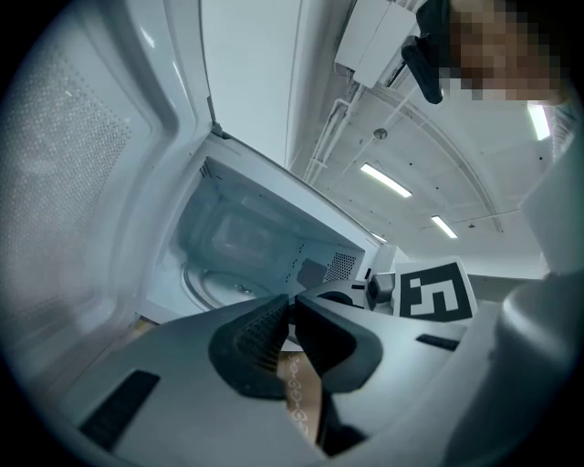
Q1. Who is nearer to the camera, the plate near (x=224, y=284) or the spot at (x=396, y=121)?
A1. plate near (x=224, y=284)

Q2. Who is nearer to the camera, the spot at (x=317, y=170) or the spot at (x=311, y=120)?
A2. spot at (x=311, y=120)

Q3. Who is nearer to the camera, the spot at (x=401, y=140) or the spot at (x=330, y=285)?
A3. spot at (x=330, y=285)

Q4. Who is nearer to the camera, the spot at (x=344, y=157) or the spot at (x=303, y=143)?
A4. spot at (x=303, y=143)

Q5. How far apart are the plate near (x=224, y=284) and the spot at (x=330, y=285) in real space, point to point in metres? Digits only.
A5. 0.23

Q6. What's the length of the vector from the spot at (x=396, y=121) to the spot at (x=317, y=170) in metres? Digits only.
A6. 1.93

